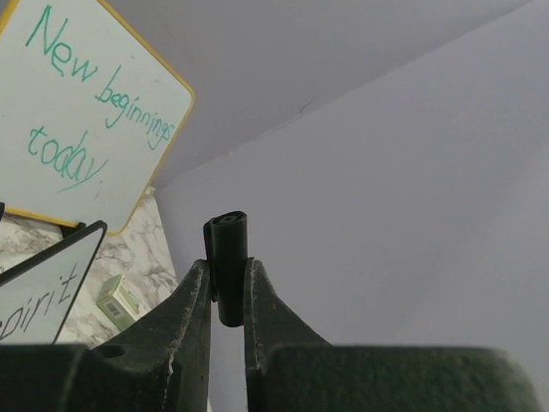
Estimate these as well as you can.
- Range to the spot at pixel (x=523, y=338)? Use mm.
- Maybe 741 mm.
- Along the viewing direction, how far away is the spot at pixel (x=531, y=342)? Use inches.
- I'd say 29.0 in.
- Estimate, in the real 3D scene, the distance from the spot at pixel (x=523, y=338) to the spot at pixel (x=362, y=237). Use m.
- Just about 0.321 m.
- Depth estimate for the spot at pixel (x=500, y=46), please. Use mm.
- 894 mm from the camera.
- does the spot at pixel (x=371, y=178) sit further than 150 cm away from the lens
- No
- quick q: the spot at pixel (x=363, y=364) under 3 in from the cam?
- Yes
